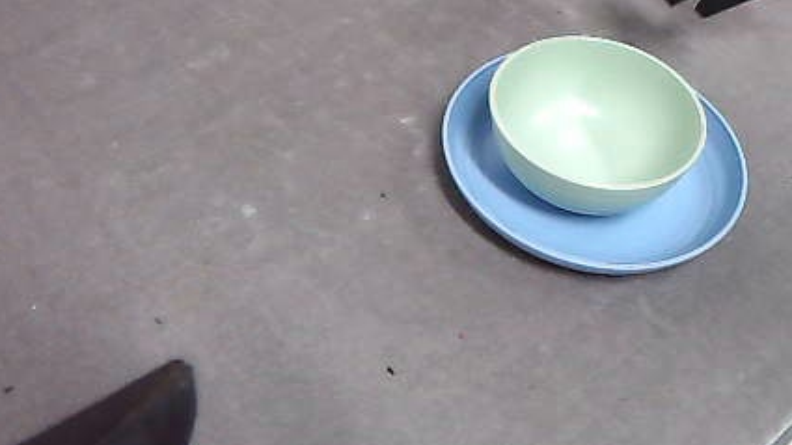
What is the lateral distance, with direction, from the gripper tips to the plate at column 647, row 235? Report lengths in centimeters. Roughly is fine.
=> 8 centimeters right
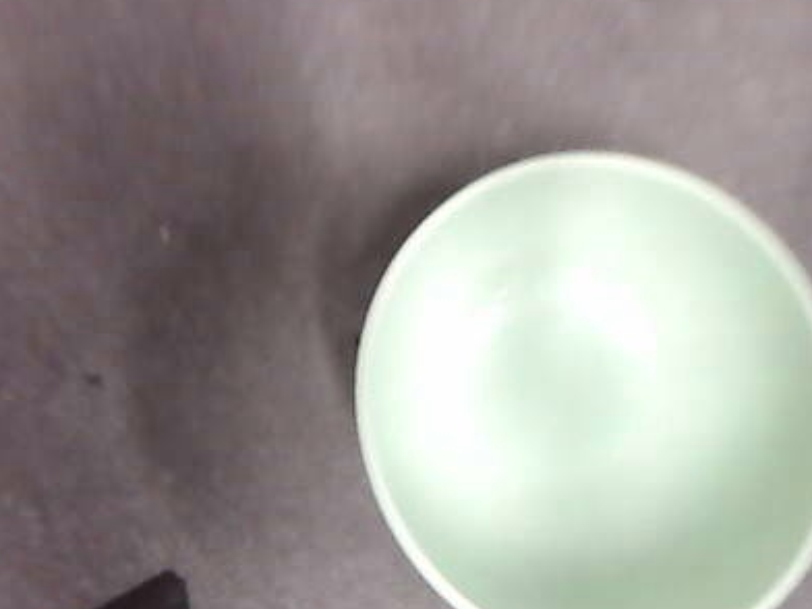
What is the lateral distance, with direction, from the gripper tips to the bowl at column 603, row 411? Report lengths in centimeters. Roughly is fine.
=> 2 centimeters right
